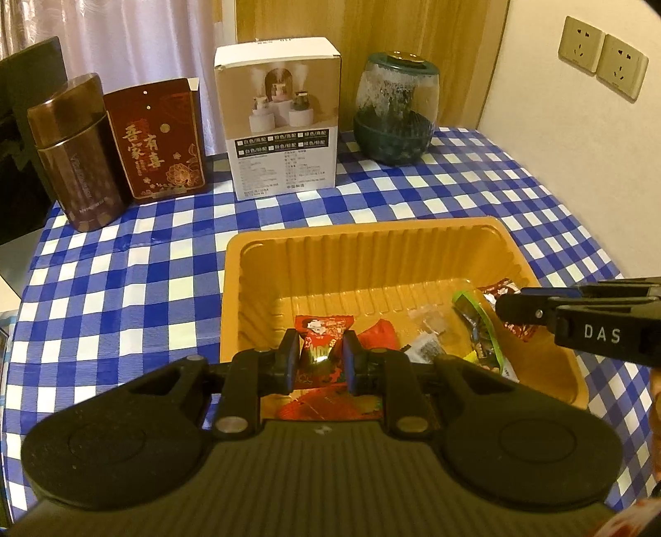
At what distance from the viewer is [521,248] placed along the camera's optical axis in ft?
1.165

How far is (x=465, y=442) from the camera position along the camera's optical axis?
1.99 inches

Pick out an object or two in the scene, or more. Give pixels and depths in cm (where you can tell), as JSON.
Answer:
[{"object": "red foil-wrapped candy", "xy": [321, 347]}, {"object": "orange ribbed plastic tray", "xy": [372, 252], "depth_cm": 28.2}, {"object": "white carton", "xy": [281, 124], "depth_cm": 32.0}]

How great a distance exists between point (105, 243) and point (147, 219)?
6.7cm

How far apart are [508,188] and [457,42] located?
0.949 ft

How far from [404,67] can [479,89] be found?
0.297 metres

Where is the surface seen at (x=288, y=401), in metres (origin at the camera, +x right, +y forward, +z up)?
(-0.027, 0.225, -0.110)

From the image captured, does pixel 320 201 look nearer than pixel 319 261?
No

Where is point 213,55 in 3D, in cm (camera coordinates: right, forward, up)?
(-42.5, 95.0, 80.2)

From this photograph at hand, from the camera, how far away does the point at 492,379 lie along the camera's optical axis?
7.4 cm

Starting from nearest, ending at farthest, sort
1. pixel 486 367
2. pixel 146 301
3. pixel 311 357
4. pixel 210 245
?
pixel 311 357 → pixel 486 367 → pixel 146 301 → pixel 210 245

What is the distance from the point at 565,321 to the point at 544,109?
52.3 centimetres

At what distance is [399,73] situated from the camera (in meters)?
0.341

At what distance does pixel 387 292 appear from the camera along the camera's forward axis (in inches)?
11.99

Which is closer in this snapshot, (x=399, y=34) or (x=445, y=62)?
(x=399, y=34)

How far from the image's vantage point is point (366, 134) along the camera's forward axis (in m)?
0.425

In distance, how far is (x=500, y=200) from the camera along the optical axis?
0.419m

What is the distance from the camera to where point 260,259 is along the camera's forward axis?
0.265 meters
